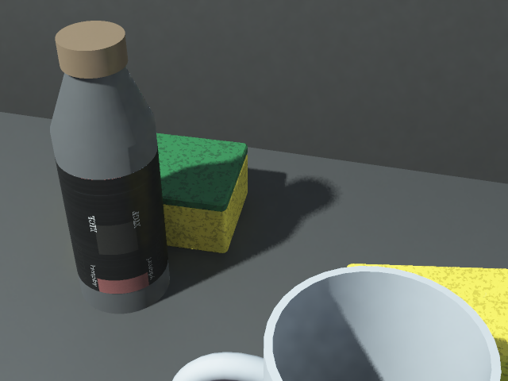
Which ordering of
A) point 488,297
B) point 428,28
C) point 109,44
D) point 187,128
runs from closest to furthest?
point 109,44, point 488,297, point 428,28, point 187,128

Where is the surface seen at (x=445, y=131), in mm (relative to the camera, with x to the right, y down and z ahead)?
(195, -60, 751)

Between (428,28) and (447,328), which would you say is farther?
(428,28)

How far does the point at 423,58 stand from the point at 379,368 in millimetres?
463

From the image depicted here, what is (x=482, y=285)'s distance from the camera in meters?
0.37

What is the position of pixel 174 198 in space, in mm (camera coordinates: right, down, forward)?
(-44, 5, 410)

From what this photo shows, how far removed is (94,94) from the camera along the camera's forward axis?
1.055ft

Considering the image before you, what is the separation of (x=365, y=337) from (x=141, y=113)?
14.1 cm

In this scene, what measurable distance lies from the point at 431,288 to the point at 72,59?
174 mm

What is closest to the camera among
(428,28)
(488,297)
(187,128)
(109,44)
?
(109,44)

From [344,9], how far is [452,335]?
484 mm

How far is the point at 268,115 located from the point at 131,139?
467 mm

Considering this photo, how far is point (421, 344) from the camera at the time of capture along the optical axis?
288mm

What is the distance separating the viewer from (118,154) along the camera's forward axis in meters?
0.33

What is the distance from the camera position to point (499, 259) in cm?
42.6

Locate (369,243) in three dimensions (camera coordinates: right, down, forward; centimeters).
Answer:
(6.8, 3.1, 43.7)

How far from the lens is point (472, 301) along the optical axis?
35.9cm

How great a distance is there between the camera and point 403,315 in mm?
285

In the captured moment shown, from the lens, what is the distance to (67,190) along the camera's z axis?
1.148 feet

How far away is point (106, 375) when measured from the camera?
36.0cm

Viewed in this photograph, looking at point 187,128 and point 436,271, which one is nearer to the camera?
point 436,271

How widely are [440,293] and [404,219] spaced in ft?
0.62

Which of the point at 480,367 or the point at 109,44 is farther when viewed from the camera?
the point at 109,44
